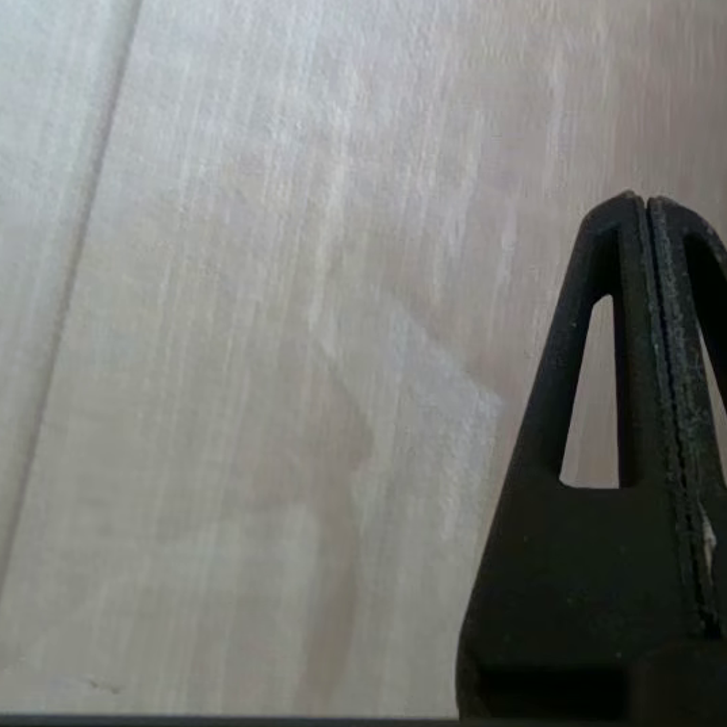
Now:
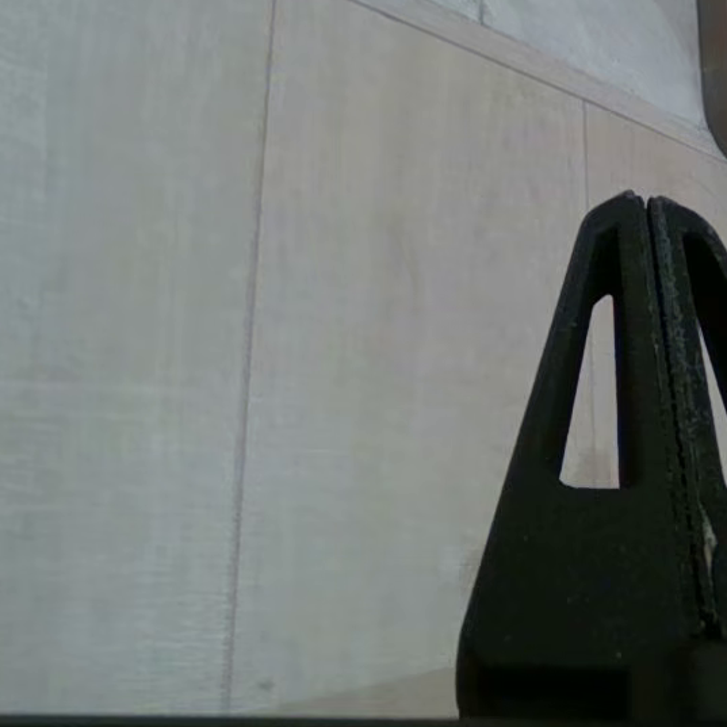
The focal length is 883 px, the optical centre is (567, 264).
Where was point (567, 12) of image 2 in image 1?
out of view
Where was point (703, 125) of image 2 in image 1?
out of view
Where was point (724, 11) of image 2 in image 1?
out of view
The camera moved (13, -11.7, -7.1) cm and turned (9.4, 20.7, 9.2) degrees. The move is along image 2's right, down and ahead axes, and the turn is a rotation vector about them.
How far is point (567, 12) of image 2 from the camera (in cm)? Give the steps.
In image 1: out of view, so can't triangulate
Estimated depth ≈ 37.7 cm
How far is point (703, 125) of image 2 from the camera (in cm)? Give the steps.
In image 1: out of view, so can't triangulate
Estimated depth ≈ 44.9 cm
